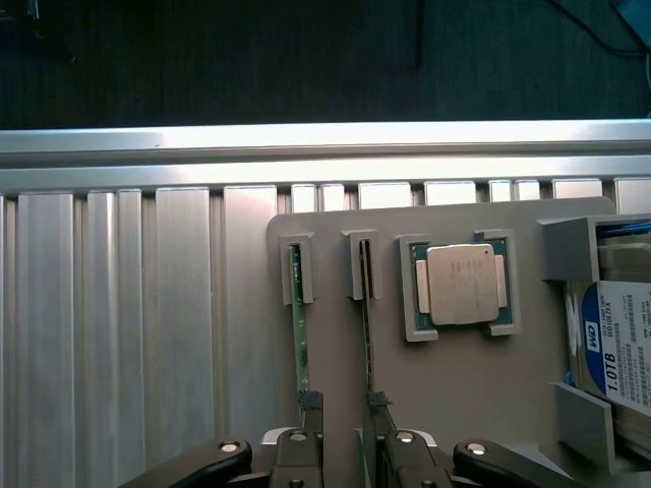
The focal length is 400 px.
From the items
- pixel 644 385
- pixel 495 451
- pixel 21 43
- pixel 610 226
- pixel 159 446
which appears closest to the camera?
pixel 495 451

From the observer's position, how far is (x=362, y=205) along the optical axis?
9.37 inches

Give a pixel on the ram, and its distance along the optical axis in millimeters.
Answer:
(300,337), 208 millimeters

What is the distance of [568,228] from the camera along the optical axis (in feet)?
0.692

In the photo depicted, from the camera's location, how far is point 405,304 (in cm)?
21.8

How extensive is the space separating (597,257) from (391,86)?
102.1 cm

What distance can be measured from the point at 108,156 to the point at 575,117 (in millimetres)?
1284

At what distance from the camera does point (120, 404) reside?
0.228m

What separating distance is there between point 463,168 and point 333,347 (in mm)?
133

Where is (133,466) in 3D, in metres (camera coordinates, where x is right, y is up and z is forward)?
(-0.109, -0.124, 0.226)

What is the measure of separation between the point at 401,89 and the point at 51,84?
94.6 cm

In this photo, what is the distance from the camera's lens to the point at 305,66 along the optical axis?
3.612ft

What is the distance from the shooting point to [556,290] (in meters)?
0.233

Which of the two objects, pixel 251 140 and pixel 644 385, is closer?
pixel 644 385

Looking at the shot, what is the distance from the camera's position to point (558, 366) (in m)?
0.231

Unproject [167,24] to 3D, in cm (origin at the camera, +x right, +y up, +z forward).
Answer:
(-43.2, 61.5, 108.8)

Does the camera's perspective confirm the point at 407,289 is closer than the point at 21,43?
Yes

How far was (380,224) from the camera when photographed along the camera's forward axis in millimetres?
232
